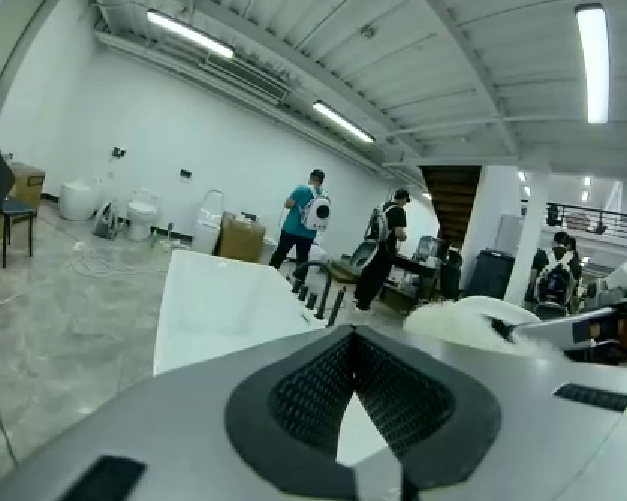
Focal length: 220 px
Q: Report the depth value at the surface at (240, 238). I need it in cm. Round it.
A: 323 centimetres or so.
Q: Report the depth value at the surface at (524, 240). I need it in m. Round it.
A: About 2.08 metres.
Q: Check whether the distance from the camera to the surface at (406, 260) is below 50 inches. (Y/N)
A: N
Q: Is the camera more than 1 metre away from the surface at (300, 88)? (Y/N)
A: Y
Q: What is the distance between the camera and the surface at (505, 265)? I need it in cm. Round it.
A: 252 centimetres.
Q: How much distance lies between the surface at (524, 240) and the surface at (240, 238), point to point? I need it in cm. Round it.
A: I'd say 379 centimetres.
